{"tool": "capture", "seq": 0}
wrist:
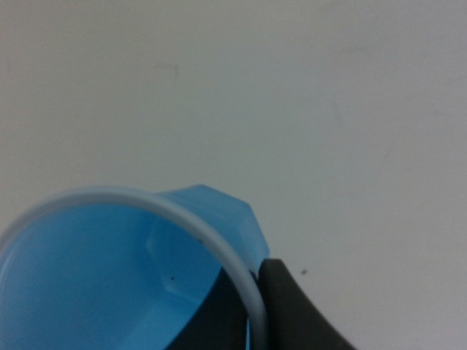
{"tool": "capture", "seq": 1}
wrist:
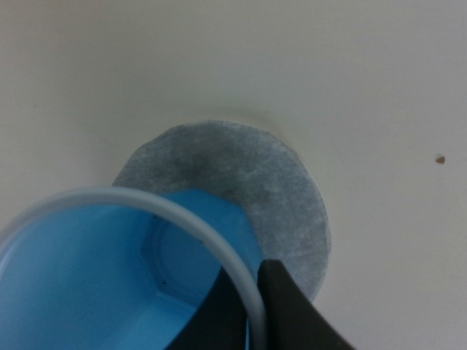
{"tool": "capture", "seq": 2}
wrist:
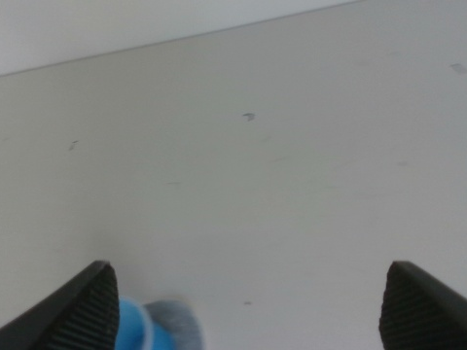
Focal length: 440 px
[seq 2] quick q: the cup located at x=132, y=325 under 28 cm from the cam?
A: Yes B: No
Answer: B
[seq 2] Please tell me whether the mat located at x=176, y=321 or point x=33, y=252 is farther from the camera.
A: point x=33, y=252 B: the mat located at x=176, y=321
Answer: A
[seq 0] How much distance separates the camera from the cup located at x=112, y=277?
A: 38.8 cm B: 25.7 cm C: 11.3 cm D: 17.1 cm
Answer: D
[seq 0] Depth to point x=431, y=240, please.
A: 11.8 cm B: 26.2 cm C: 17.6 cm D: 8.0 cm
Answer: B
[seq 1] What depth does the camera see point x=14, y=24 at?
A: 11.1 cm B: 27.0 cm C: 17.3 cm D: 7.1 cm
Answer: C
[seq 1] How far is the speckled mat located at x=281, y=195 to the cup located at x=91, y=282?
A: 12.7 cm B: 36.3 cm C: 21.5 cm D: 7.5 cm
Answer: D
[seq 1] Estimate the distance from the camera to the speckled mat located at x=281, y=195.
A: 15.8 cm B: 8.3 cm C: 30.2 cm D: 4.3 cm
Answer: A
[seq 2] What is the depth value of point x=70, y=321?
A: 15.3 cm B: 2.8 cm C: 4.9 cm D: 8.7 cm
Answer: D
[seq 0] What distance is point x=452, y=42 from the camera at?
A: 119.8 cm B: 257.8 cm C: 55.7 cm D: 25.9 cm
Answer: D
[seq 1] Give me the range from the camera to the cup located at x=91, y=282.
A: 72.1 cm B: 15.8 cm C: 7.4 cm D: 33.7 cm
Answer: B
